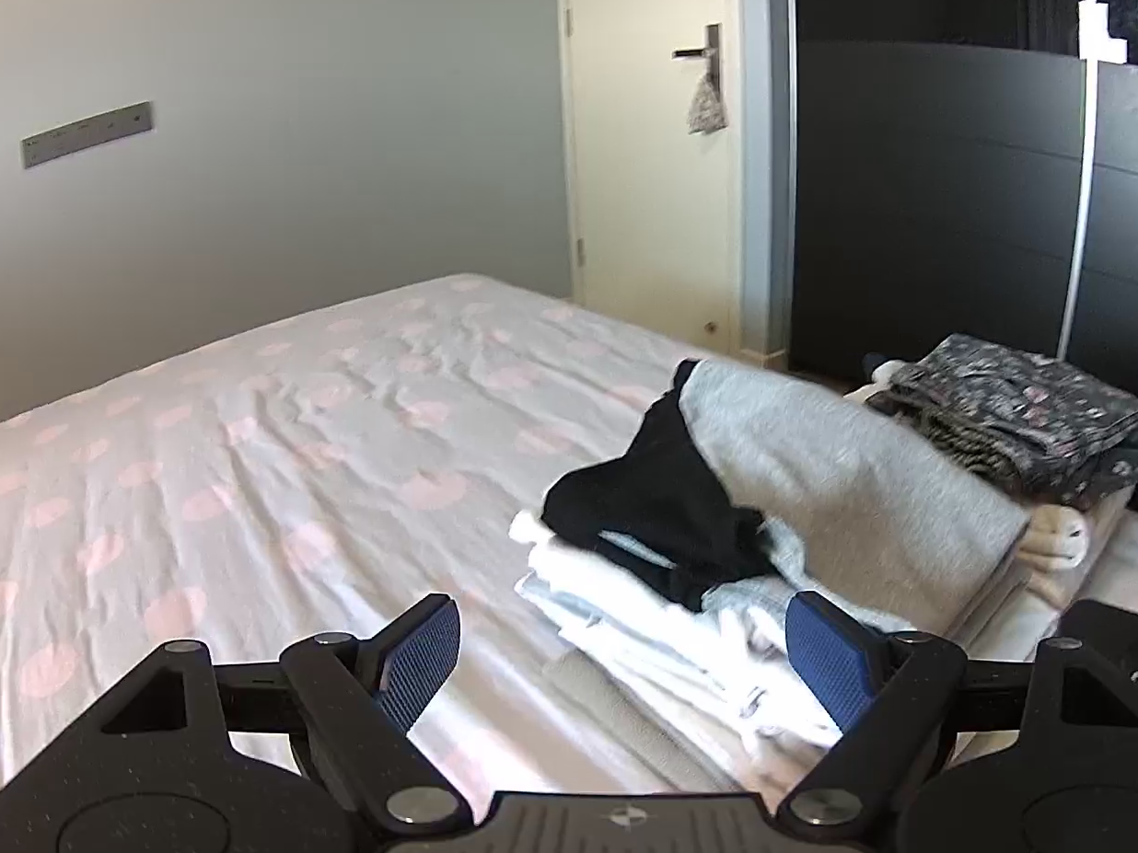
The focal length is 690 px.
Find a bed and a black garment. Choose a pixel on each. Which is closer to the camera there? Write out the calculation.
Bed: pixel (189, 473), depth ≈ 71.6 cm
Black garment: pixel (659, 510), depth ≈ 34.8 cm
Depths: 34.8 < 71.6
Answer: black garment
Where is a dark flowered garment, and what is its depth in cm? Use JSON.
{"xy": [1027, 415], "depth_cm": 49.2}
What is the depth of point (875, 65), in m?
1.425
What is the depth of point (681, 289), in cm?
215.4
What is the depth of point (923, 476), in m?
0.383
